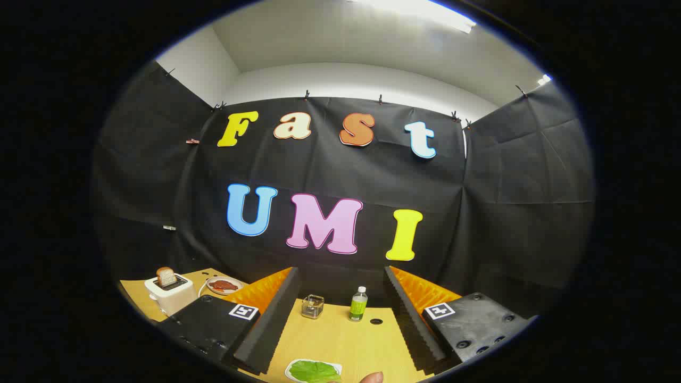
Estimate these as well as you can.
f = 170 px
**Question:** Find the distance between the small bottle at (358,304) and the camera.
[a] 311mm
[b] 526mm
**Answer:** b

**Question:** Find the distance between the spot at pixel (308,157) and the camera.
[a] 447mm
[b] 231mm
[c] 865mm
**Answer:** c

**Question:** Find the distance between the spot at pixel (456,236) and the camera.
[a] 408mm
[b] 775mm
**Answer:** b

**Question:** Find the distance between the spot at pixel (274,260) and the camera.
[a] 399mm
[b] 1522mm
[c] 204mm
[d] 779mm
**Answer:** d

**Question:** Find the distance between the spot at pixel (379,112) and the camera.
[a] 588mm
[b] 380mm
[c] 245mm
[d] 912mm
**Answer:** d

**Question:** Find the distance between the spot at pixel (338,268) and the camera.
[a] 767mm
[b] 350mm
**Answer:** a

